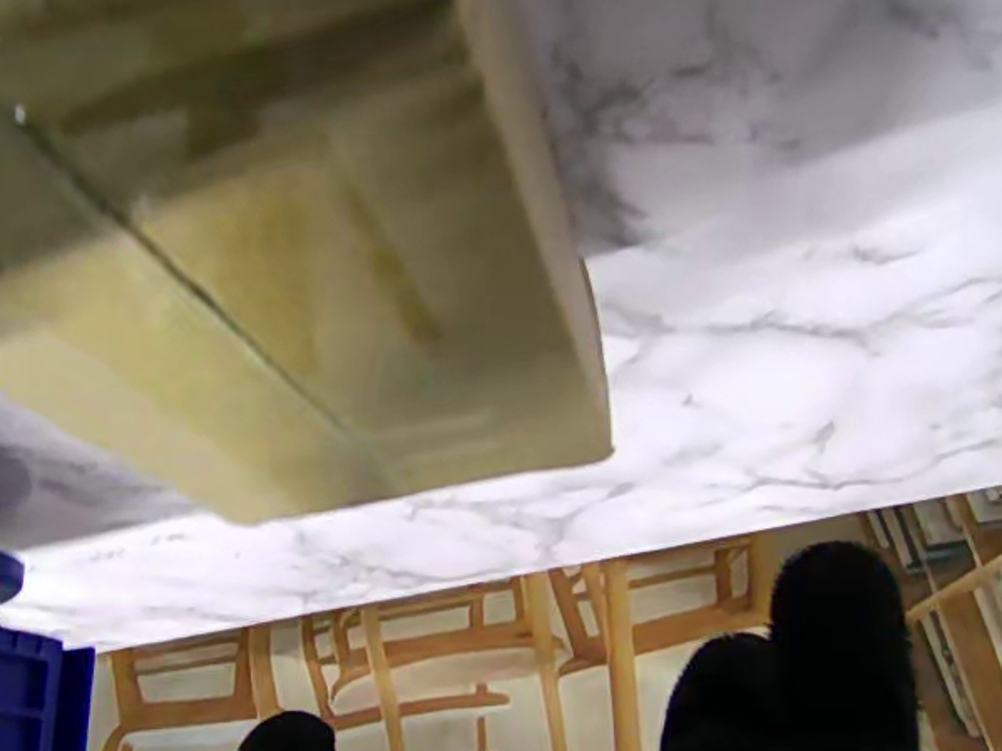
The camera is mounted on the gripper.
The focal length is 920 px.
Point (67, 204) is forty-six millimetres above the table.
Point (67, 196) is forty-five millimetres above the table.
